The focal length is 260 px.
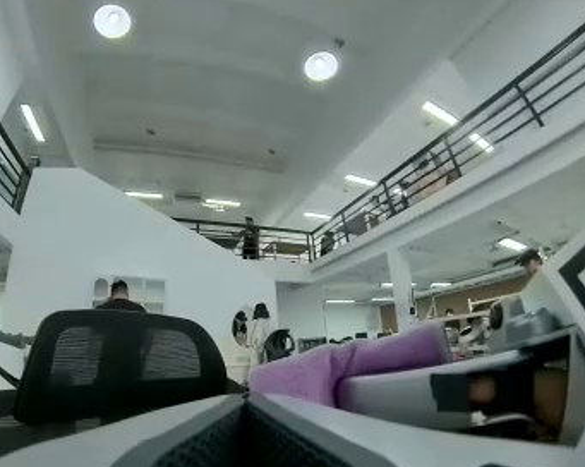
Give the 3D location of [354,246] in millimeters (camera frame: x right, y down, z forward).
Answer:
(1138, 223, 4808)

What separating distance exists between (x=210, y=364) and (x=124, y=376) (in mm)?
147

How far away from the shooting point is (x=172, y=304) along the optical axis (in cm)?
288.2

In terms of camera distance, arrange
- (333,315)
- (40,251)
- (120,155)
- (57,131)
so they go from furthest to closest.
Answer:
(333,315) > (120,155) > (57,131) > (40,251)

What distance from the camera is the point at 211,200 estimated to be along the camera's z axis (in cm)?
788.9

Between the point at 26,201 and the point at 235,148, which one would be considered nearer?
the point at 26,201

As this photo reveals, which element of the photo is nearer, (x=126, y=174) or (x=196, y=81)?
(x=196, y=81)

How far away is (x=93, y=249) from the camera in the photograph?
268.6cm

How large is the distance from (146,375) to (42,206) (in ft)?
12.94

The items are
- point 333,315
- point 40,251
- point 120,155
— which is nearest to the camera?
point 40,251

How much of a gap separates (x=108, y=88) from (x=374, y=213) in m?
5.92

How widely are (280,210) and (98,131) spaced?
5.64m

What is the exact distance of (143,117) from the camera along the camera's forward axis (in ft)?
16.53

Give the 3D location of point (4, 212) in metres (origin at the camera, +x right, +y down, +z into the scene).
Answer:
(-3.471, -0.429, 2.020)

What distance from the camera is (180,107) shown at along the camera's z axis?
16.568 ft

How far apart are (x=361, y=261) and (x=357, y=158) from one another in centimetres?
312.0

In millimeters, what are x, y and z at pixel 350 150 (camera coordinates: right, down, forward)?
(1313, -1855, 5815)

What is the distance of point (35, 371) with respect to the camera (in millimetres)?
192

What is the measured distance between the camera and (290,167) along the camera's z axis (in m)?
7.21

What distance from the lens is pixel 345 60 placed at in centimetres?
441.2

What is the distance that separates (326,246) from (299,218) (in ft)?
9.93

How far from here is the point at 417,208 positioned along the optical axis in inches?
144.65

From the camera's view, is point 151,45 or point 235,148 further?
point 235,148
